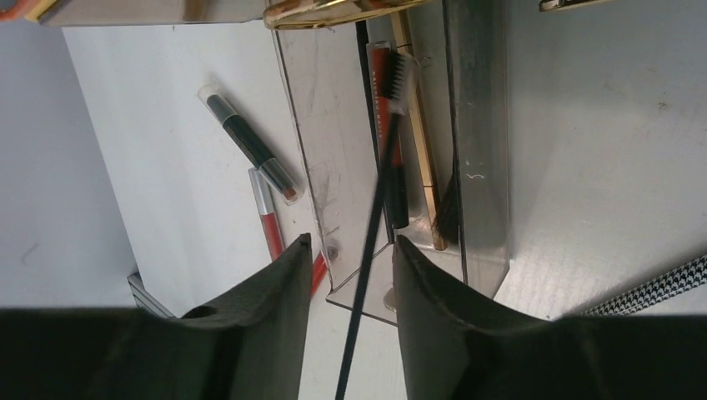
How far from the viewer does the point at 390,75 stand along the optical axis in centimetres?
18.2

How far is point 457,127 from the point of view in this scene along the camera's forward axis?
0.120 metres

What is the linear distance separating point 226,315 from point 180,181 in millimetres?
377

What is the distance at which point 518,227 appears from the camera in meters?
0.187

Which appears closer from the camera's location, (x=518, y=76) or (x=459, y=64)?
(x=459, y=64)

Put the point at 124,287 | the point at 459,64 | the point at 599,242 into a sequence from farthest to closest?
1. the point at 124,287
2. the point at 599,242
3. the point at 459,64

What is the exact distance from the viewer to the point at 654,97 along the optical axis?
0.136m

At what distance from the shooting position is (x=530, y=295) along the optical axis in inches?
7.74

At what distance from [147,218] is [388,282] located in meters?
0.438

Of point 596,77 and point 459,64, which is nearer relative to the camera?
point 459,64

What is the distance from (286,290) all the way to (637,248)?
0.157m

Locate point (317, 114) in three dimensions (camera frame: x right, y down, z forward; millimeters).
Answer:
(-19, -41, 174)

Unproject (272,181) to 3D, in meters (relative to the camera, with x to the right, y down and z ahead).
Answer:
(-0.065, -0.015, 0.277)

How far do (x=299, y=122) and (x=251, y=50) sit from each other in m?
0.129

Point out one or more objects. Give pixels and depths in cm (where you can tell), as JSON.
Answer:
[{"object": "red pencil", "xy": [382, 75], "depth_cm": 18.4}, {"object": "pulled-out clear drawer", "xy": [478, 167]}, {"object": "thin black spoolie brush", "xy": [382, 178], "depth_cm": 20.7}, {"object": "gold-handled brush", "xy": [421, 142], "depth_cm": 19.2}]

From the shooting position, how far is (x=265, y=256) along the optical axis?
0.350m

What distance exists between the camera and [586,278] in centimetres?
17.5

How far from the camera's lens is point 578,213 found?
0.548 ft
